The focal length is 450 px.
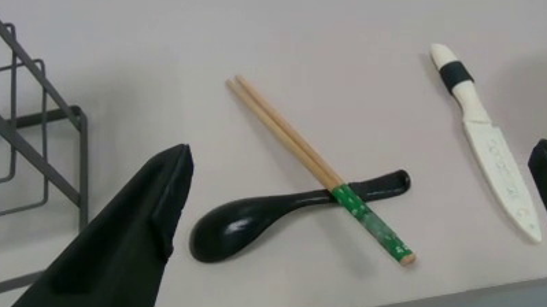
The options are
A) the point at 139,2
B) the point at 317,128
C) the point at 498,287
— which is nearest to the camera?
the point at 498,287

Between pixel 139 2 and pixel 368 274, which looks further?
pixel 139 2

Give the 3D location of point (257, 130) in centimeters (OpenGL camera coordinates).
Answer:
(-1.3, 1.8, -38.7)

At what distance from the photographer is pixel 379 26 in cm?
45.6

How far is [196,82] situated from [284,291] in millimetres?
223

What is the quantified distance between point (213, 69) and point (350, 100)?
136mm

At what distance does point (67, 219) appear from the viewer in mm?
352

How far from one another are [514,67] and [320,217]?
24.2 cm

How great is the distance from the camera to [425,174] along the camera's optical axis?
1.103 feet

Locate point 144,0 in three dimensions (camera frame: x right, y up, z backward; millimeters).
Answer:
(-138, 165, -523)

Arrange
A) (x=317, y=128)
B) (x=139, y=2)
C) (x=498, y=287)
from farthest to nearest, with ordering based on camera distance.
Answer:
(x=139, y=2) > (x=317, y=128) > (x=498, y=287)

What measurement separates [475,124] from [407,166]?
68 millimetres

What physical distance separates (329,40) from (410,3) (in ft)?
0.35

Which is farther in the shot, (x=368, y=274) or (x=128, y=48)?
(x=128, y=48)

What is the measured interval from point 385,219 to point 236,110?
0.548 feet

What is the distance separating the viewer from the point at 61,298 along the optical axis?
8.1cm

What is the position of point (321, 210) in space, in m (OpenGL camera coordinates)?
(0.035, -0.042, -0.325)

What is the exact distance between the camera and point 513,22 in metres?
0.44

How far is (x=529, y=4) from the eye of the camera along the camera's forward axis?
46.0 centimetres

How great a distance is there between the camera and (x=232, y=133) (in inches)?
15.30

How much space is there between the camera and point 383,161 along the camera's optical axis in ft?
1.15

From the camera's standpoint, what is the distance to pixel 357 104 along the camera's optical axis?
39.1 centimetres

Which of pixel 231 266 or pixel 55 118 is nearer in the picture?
pixel 231 266
